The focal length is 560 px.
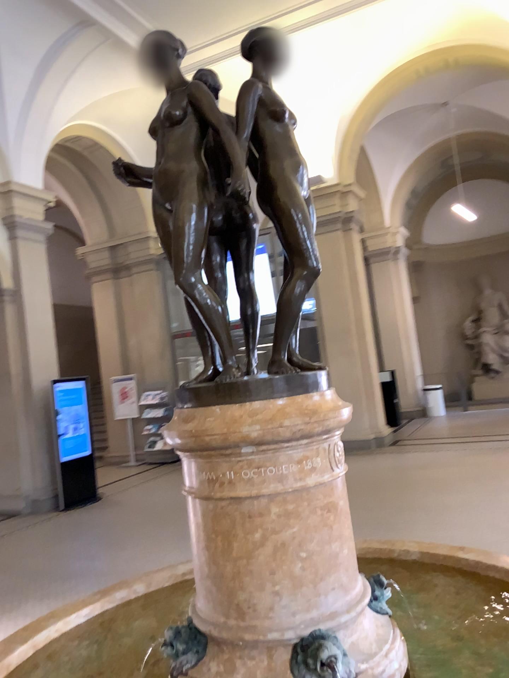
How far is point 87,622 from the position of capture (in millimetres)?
2055

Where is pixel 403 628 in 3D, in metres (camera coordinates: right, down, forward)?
(0.47, 0.93, 1.81)

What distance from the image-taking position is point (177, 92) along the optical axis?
1.51 metres

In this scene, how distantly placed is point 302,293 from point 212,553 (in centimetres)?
70

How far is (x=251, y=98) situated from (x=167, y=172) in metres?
0.32

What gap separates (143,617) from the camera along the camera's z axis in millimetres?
2145

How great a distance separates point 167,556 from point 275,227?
165cm

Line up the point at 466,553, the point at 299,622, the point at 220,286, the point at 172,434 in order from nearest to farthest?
1. the point at 299,622
2. the point at 172,434
3. the point at 220,286
4. the point at 466,553

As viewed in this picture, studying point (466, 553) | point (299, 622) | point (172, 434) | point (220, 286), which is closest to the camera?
point (299, 622)

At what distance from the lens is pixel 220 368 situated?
148 cm

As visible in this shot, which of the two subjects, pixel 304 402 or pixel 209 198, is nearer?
pixel 304 402

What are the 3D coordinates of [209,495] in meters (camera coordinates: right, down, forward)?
(-0.12, 0.40, 1.42)

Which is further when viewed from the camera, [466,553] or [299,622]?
[466,553]

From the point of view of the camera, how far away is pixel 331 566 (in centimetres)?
141

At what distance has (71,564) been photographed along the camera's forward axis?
2.42m

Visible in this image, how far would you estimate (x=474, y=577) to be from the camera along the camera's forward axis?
207 centimetres

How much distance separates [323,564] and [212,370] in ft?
1.84

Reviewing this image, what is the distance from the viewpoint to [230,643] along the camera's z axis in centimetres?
138

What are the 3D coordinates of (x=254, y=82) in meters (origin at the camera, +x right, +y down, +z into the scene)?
(0.00, -0.71, 1.56)

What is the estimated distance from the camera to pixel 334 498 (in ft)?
4.76

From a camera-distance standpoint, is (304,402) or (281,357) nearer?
(304,402)

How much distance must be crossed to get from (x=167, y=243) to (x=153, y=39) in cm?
56

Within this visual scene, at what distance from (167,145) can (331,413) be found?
83cm
